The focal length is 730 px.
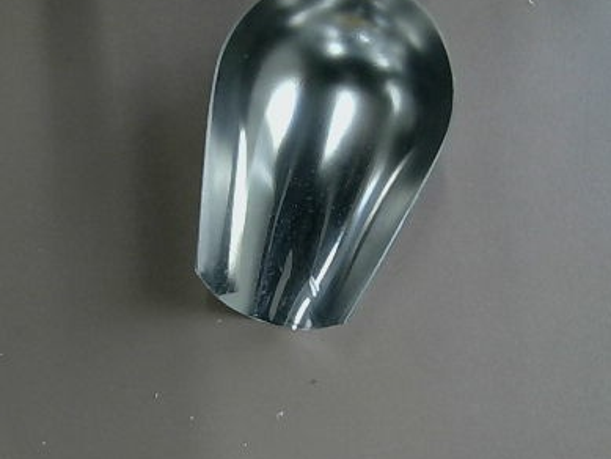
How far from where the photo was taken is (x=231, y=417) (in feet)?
1.056

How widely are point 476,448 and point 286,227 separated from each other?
0.432ft

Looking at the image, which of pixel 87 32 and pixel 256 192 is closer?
pixel 256 192

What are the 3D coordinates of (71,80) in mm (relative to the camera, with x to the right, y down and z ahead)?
(-106, -67, 335)

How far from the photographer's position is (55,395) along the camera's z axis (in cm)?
32.2

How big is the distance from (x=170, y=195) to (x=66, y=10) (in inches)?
3.83

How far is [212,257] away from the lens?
30.6cm

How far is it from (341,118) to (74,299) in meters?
0.144

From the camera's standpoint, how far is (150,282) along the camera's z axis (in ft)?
1.073

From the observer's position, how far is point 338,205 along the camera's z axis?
1.004 feet

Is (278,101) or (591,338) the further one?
(591,338)

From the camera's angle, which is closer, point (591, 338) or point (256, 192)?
point (256, 192)

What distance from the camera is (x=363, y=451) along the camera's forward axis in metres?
0.321

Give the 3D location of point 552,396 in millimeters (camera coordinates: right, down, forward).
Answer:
(111, 76, 325)

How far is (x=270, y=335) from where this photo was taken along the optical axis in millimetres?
326

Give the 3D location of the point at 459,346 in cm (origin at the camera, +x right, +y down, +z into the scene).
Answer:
(7.0, 5.3, 32.6)

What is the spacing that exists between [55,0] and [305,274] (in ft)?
0.558

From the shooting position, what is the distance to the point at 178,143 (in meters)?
0.333

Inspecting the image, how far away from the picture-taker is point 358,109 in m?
0.304

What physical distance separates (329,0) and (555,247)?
148mm

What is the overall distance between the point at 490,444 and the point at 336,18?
19.6 cm
